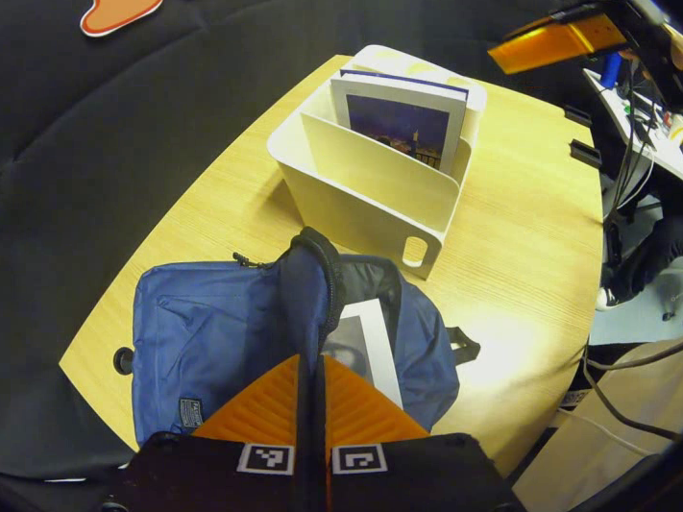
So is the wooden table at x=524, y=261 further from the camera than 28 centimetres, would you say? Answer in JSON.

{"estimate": true}

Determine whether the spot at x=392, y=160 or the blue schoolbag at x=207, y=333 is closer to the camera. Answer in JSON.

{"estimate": "blue schoolbag at x=207, y=333"}

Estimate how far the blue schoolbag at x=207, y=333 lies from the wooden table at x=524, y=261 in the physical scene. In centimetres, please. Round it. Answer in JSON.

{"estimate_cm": 48}

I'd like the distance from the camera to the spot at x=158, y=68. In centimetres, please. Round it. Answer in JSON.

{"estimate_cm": 30}

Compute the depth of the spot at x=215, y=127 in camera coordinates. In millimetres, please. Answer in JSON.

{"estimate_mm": 523}

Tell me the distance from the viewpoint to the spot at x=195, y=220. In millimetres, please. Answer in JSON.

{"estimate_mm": 525}

